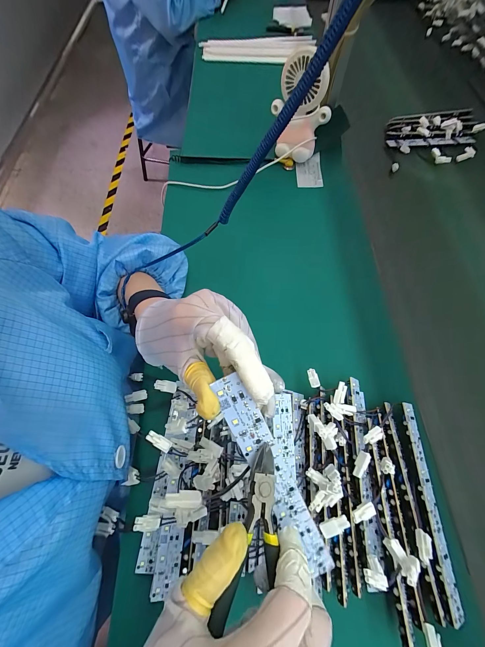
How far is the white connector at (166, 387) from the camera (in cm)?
24.4
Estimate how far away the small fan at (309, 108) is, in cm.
44.2
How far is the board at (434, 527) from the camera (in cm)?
26.5
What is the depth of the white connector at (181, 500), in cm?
18.3
